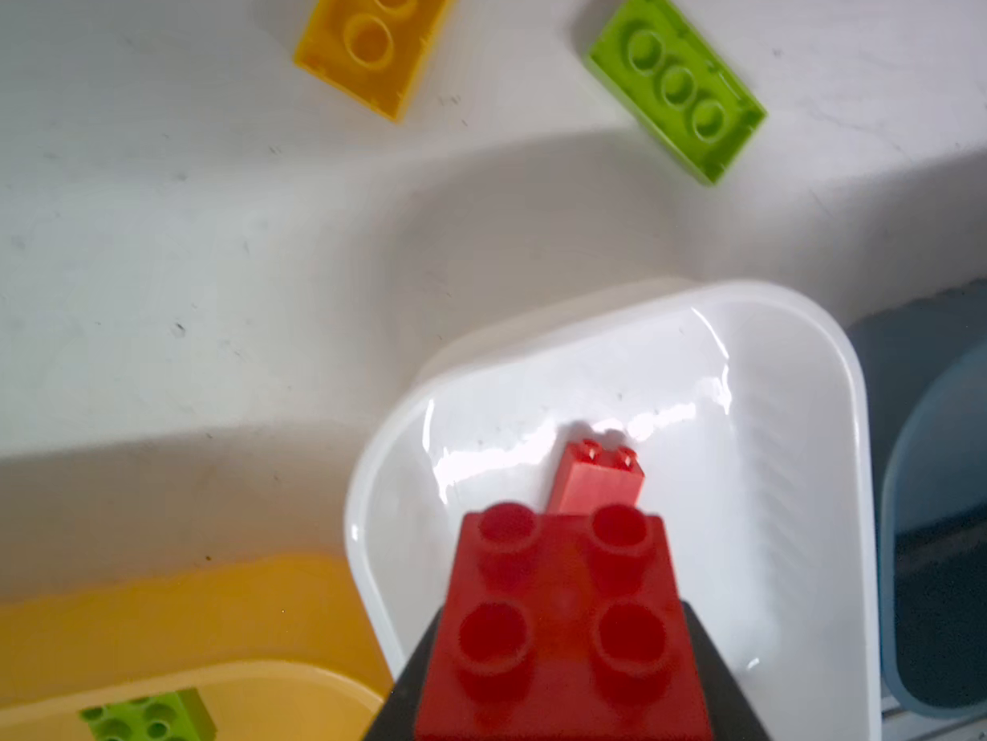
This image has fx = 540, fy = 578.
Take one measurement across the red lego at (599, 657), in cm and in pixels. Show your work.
Real span ≈ 3.2 cm
Edges: (431, 657), (693, 657)
Span in the image = 693 − 431 = 262 px
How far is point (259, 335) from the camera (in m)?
0.192
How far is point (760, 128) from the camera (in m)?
0.211
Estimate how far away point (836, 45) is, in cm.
20.9
